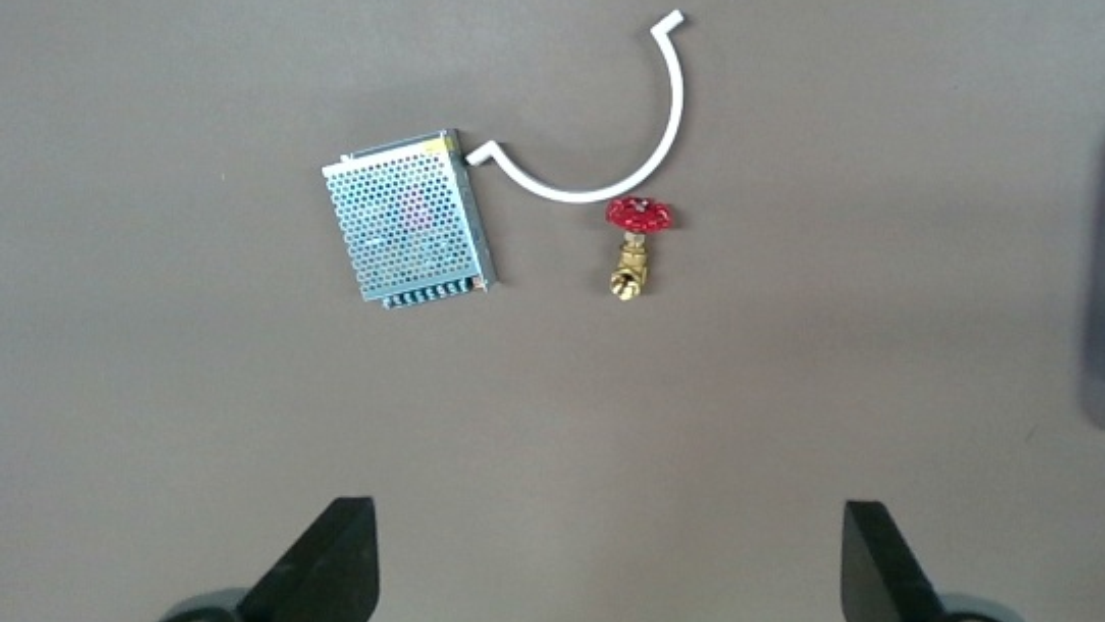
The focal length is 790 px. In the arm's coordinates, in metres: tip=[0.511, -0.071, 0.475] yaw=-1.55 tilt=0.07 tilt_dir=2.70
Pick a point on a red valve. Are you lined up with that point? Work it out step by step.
Red valve: at (637, 215)
Where the gripper would land: (664, 233)
Error right in the picture ≈ -0.020 m
Error up in the picture ≈ 0.019 m
Picture right, in the arm's axes = (cos(yaw), sin(yaw)) = (cos(-1.55), sin(-1.55)) = (0.021, -1.000)
Picture up, in the arm's axes = (-sin(yaw), cos(yaw)) = (1.000, 0.021)
Move = error right × picture right + error up × picture up = -0.020 × (0.021, -1.000) + 0.019 × (1.000, 0.021) = (0.019, 0.020) m
Target = tip + move = (0.511, -0.071) + (0.019, 0.020) = (0.530, -0.051) m
Distance to move = √(0.019² + 0.020²) = 0.028 m
Lined up (within 0.02 m)? 0.028 ≥ 0.02, so no
